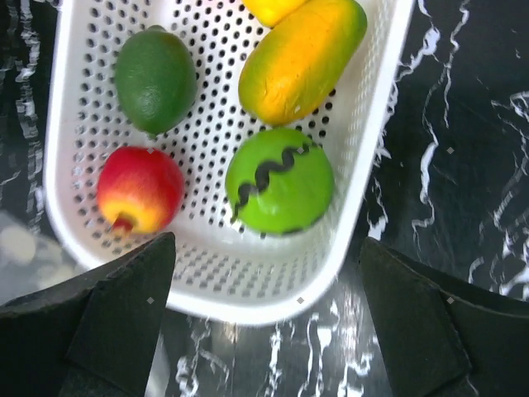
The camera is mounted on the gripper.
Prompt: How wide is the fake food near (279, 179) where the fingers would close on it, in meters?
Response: Around 0.078 metres.

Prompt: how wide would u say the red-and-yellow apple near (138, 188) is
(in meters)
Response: Around 0.067 metres.

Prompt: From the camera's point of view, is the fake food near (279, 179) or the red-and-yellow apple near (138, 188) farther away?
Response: The red-and-yellow apple.

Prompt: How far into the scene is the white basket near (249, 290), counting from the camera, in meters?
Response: Around 0.246 metres.

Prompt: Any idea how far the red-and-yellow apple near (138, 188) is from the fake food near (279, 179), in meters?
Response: Around 0.115 metres.

